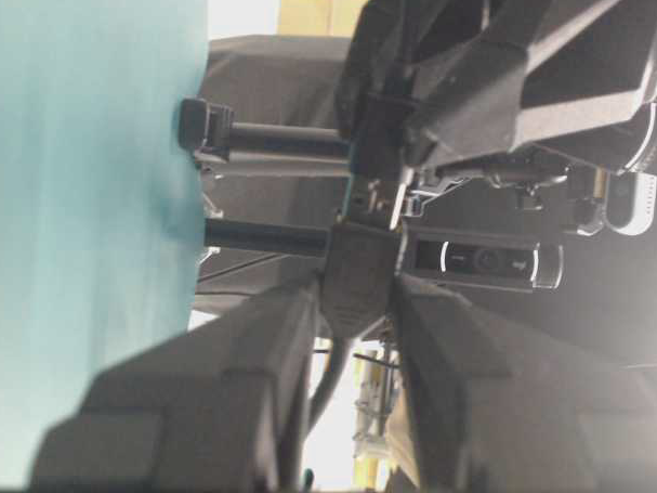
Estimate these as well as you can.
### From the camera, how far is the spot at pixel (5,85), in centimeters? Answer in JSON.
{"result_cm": 32.5}

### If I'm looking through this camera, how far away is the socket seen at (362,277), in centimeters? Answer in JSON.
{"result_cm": 15.9}

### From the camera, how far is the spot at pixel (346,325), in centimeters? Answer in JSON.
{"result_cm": 16.1}

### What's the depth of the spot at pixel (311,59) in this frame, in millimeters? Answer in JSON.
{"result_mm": 1040}

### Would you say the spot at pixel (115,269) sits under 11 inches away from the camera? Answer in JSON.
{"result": false}

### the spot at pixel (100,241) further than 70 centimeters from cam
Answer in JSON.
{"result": false}

